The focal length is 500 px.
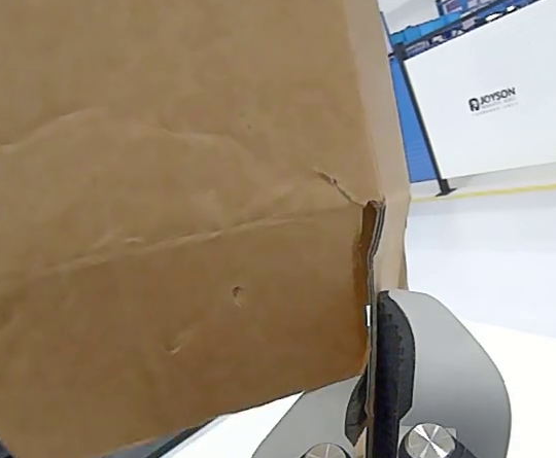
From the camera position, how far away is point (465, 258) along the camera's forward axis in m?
2.494

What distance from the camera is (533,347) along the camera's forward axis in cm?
44.4

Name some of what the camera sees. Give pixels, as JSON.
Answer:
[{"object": "carton", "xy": [73, 102]}]

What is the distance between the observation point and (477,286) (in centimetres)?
212.4

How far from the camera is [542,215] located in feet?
8.502

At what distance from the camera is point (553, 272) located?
6.392 ft

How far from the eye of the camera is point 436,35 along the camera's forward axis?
10.754 ft

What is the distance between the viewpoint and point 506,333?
0.487 m

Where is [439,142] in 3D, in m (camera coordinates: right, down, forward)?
(1.055, -0.600, 3.498)

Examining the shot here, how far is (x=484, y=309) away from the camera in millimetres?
1908
